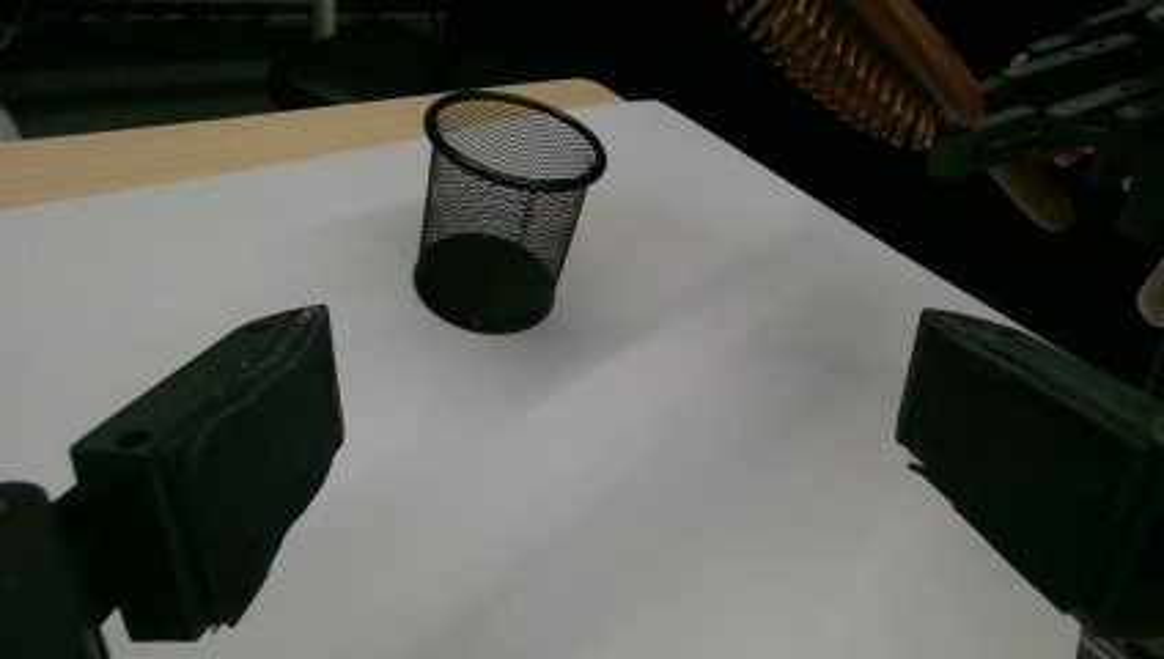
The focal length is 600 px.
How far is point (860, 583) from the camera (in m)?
0.278
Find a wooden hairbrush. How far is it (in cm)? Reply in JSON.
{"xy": [863, 50], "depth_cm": 21.2}
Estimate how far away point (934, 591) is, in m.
0.286
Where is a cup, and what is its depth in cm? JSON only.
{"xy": [520, 157], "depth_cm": 33.7}
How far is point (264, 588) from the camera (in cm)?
20.8
